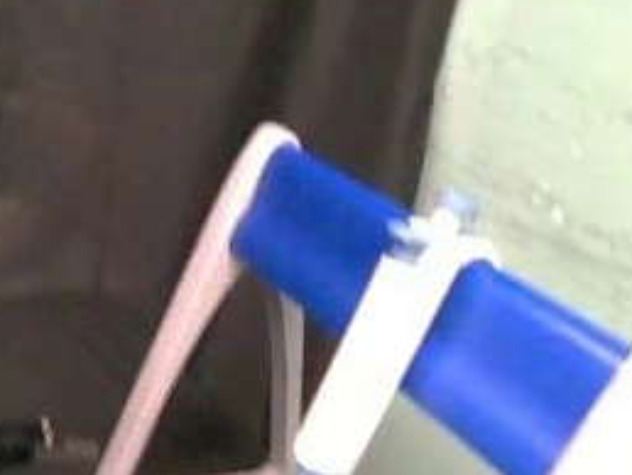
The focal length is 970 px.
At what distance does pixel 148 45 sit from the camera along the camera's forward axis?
34.46 inches

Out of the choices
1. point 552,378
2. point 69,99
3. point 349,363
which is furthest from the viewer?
point 69,99

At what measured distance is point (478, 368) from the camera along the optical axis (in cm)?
42.6

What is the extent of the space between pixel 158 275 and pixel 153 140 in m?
0.146

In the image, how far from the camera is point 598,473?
0.365m

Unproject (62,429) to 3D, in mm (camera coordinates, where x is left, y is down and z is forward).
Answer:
(193, 147, 713)

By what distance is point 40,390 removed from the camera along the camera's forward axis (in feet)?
2.490

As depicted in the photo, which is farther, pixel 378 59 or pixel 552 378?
pixel 378 59

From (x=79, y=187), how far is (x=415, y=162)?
318 mm

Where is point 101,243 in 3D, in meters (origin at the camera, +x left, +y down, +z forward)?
(0.211, 0.005, 0.941)

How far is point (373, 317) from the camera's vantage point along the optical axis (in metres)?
0.431

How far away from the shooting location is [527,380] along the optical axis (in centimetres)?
40.8

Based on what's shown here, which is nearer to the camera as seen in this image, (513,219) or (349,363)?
(349,363)

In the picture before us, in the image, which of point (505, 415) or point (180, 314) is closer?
point (505, 415)

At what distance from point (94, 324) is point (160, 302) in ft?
0.325

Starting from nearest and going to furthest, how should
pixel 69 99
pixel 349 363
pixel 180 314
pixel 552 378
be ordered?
pixel 552 378
pixel 349 363
pixel 180 314
pixel 69 99

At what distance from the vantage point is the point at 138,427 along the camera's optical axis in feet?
1.968

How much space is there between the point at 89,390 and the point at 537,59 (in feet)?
1.609

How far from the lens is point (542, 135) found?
915mm

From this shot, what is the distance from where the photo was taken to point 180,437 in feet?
2.424

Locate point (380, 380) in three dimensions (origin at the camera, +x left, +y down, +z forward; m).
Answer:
(-0.028, 0.064, 0.435)

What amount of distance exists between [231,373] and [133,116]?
0.298m

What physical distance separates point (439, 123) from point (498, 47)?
0.094 meters
